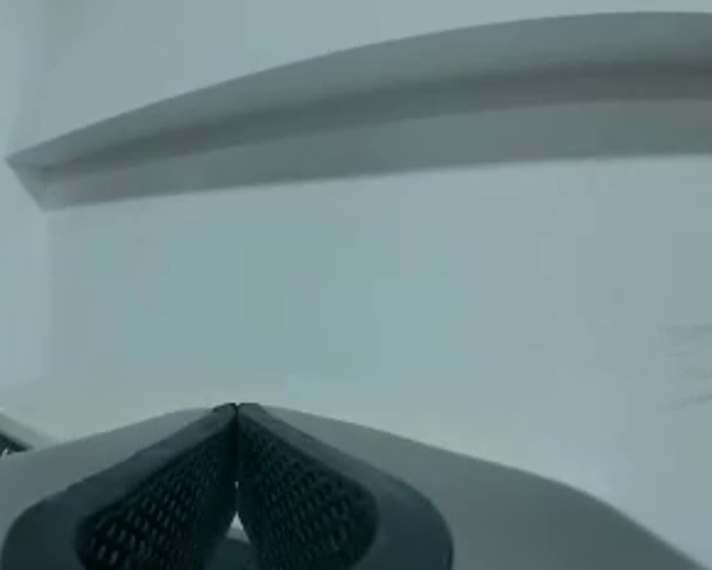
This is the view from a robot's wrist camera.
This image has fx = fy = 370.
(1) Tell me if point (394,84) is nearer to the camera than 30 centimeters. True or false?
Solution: False.
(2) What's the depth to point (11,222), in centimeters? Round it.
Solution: 80 centimeters.
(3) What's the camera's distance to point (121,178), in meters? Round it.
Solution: 0.80 meters.
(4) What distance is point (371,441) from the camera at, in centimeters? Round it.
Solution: 10 centimeters.
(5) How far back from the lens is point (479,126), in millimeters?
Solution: 604 millimeters.
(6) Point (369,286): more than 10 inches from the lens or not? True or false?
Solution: True.
